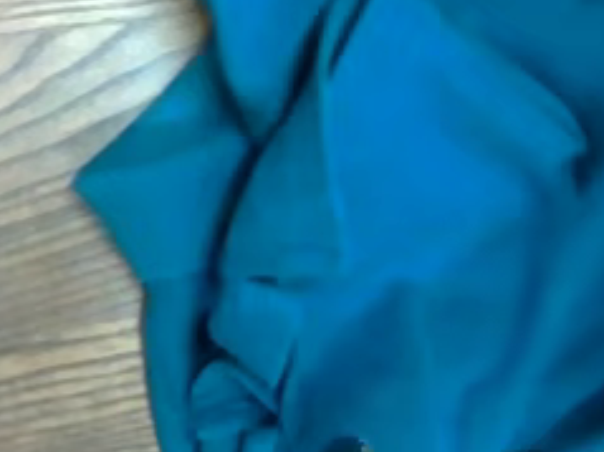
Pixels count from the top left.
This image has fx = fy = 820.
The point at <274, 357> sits 13.2 in from the camera.
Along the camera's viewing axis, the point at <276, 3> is 13.4 in out.
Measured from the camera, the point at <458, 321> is 14.0 in away.
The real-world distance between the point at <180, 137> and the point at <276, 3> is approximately 2.6 in.
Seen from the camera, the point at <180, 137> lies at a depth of 13.5 in.
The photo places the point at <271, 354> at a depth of 13.2 in.
